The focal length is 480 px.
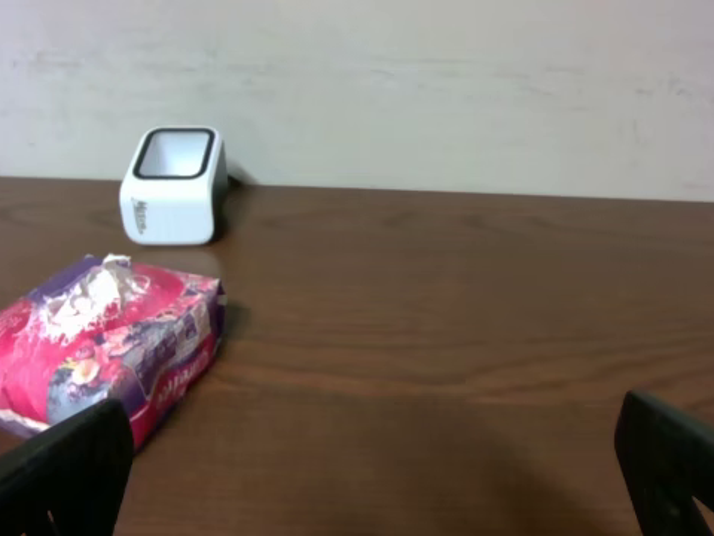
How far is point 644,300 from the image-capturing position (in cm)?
41.2

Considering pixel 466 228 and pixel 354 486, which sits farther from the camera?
pixel 466 228

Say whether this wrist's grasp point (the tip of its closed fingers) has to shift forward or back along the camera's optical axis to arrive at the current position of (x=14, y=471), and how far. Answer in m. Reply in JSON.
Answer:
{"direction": "back", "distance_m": 0.026}

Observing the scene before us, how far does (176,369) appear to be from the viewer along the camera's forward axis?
0.296m

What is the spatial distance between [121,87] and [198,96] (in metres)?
0.091

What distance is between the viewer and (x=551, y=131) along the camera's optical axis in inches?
22.22

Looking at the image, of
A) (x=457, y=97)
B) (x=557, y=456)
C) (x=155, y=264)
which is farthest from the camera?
(x=457, y=97)

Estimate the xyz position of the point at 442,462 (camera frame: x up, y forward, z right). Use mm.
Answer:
(-111, 275, 49)

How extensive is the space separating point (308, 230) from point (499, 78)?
0.896 ft

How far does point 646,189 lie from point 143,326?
593 millimetres

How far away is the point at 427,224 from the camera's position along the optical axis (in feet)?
1.746

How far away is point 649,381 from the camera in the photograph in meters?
0.328

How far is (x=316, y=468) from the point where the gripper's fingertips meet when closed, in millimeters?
194

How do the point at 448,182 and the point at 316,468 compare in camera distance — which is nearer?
the point at 316,468

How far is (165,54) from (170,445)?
446 millimetres

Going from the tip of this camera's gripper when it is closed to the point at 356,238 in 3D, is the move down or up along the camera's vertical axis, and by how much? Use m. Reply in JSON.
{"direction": "up", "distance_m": 0.064}

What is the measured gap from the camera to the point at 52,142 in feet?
1.998

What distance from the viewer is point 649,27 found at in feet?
1.647

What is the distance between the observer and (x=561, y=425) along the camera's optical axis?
0.973 feet

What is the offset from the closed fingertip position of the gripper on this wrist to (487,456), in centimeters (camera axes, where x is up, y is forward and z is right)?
(-7.5, 18.3, 7.4)

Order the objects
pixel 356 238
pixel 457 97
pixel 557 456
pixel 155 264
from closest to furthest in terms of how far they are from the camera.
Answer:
pixel 557 456 → pixel 155 264 → pixel 356 238 → pixel 457 97

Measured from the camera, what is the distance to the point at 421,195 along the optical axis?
1.955ft

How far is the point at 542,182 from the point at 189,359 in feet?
1.554

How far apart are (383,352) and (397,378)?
0.096 ft

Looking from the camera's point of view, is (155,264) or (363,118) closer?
(155,264)

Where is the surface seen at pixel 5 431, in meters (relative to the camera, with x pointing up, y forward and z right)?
(-0.098, 0.292, -0.211)

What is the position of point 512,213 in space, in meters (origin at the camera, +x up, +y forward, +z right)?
(0.063, 0.557, 0.181)
